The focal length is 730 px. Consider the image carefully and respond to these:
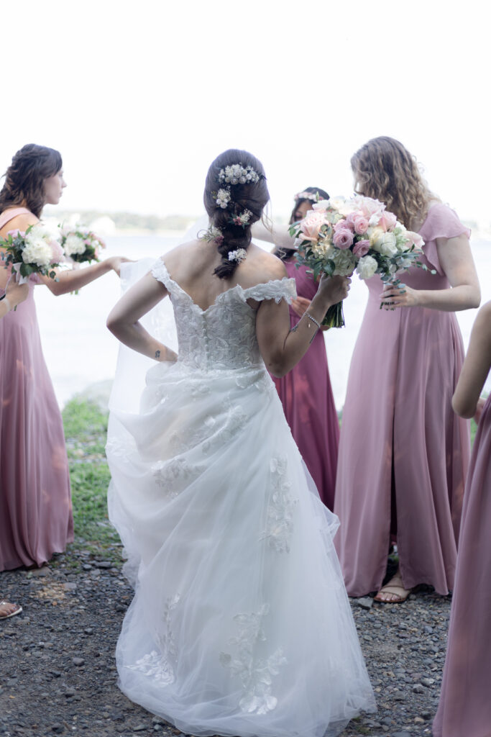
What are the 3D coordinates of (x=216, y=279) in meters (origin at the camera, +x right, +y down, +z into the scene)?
(-0.12, -0.36, 2.92)

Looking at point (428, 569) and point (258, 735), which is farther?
point (428, 569)

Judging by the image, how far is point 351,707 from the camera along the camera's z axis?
291 centimetres

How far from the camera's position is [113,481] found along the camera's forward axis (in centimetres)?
354

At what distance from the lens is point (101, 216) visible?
57.1ft

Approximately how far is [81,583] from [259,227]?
2.48m

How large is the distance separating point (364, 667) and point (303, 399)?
1960mm

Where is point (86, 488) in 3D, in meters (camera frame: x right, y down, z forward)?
(-1.33, 1.00, 6.09)

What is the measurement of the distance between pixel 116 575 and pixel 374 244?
2.65m

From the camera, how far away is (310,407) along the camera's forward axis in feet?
15.4

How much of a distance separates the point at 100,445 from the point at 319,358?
3461mm

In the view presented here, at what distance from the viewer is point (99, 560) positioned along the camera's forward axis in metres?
4.66

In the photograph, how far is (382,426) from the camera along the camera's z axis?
158 inches

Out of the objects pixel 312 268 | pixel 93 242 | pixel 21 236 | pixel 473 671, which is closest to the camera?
pixel 473 671

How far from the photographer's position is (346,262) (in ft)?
9.67

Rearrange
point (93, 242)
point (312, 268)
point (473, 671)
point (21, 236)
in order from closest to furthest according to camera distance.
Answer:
point (473, 671)
point (312, 268)
point (21, 236)
point (93, 242)

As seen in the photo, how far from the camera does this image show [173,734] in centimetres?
281

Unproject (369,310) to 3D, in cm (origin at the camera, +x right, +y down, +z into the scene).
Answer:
(71, -33, 416)

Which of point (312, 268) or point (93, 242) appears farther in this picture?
point (93, 242)

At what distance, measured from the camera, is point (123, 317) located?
317cm

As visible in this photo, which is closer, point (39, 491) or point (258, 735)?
point (258, 735)

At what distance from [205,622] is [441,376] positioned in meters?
1.89

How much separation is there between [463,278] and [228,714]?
92.1 inches
